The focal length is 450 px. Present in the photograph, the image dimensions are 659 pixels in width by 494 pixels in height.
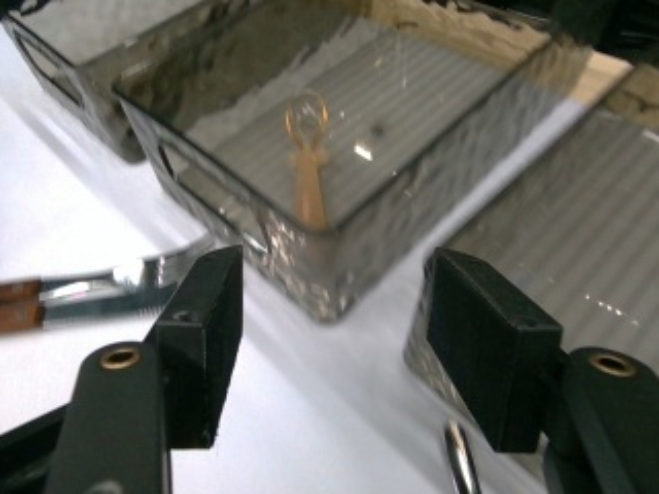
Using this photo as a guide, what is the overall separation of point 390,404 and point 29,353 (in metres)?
0.183

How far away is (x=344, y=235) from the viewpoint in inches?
6.71

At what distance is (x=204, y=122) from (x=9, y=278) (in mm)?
151

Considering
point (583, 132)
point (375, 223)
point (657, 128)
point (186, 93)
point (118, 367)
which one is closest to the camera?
point (118, 367)

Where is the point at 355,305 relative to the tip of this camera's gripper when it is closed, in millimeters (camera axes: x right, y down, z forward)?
(13, 23, 117)

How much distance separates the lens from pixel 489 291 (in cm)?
8.4

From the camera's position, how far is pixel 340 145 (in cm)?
29.9

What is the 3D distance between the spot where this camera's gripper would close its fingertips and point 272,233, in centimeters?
7.9

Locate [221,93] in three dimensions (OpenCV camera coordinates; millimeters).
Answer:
(-69, -98, 281)

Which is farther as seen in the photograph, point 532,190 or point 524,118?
point 524,118

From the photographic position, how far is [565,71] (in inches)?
10.81

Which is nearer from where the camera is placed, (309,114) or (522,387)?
(522,387)

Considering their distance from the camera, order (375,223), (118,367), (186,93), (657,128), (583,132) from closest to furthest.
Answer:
1. (118,367)
2. (375,223)
3. (583,132)
4. (186,93)
5. (657,128)

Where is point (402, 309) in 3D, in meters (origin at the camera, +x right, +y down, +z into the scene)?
(0.036, 0.031, 0.228)

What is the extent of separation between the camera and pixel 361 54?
14.12 inches

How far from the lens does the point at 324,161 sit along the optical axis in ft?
0.947

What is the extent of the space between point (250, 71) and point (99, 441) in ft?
0.915

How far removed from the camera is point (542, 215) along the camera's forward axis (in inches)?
10.13

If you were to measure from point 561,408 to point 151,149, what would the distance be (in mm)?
227

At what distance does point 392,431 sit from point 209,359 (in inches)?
5.67

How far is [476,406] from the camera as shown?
0.085 metres

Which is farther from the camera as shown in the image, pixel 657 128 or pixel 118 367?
pixel 657 128

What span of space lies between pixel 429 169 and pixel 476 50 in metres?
0.201

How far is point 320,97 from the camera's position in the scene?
12.96 inches

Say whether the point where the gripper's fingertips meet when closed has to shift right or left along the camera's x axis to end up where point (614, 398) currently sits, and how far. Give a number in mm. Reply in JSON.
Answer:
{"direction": "right", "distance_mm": 38}

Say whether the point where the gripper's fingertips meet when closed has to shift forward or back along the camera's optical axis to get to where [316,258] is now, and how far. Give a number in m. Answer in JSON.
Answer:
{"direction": "forward", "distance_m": 0.063}

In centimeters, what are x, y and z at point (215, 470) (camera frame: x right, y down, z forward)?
(-4.8, 9.5, 18.5)
